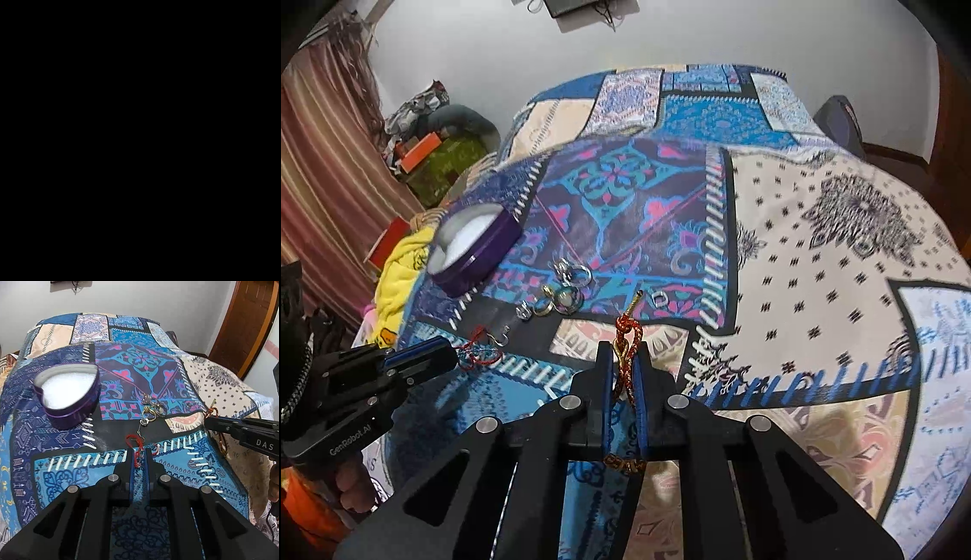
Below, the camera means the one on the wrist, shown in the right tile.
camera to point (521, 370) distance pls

6.3 in

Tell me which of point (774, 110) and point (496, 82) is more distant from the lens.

point (496, 82)

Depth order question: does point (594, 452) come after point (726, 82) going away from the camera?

no

